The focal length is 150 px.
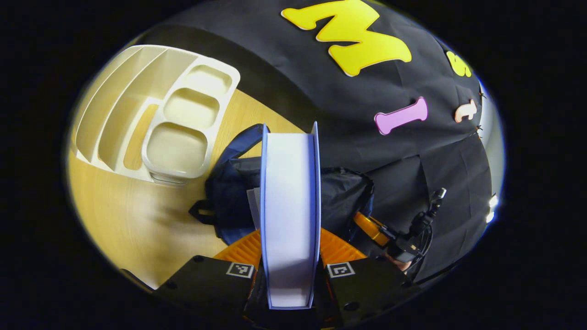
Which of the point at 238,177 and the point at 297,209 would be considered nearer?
the point at 297,209

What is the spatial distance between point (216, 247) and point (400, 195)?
89.7 centimetres

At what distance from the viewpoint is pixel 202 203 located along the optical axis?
0.288 metres

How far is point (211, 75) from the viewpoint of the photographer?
172mm

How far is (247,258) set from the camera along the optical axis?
0.264 feet

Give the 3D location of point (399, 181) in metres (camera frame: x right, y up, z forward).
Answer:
(0.584, -0.093, 0.642)

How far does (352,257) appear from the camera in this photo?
77 mm

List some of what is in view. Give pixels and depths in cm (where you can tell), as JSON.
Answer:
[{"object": "table", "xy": [129, 219]}, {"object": "bag", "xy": [229, 202], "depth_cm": 30.8}, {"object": "book", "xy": [290, 202], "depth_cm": 9.7}, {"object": "shelf", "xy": [155, 114]}]

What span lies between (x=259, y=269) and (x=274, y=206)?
5.3 cm

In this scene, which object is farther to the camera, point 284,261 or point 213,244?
point 213,244

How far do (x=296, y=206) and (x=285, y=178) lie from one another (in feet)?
0.078

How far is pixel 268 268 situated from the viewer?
0.276ft

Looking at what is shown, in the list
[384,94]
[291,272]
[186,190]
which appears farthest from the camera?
[384,94]

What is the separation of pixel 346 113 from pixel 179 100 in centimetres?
52.6

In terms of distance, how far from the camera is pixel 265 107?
19.32 inches

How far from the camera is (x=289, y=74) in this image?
1.118 feet

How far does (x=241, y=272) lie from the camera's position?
0.187 feet

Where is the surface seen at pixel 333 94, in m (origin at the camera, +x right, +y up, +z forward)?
(0.140, 0.285, 0.430)
